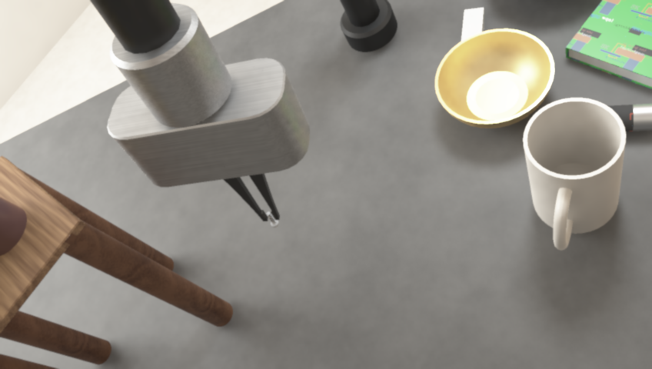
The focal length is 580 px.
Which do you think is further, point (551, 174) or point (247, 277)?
point (247, 277)

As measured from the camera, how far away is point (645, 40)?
588 mm

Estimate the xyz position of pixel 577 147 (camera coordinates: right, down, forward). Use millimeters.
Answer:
(236, -35, 544)

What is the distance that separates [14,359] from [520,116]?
1.643ft

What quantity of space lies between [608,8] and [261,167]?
1.433 feet

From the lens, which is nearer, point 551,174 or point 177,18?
point 177,18

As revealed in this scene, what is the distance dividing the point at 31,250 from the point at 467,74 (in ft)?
1.554

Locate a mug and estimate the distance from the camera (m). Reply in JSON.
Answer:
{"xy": [573, 151], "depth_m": 0.553}

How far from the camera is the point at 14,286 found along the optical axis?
1.421 feet

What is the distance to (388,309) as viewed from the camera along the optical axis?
0.577 metres

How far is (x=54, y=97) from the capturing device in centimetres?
245.8

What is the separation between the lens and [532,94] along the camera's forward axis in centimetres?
61.8

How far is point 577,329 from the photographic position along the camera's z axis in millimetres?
506

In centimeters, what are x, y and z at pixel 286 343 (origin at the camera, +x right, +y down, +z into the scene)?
(-4.1, 16.5, 60.1)

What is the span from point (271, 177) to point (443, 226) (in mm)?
224

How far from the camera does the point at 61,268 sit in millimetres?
767

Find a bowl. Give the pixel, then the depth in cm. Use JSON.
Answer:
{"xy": [494, 78], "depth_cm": 64.9}

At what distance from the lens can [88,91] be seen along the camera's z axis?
2386 mm
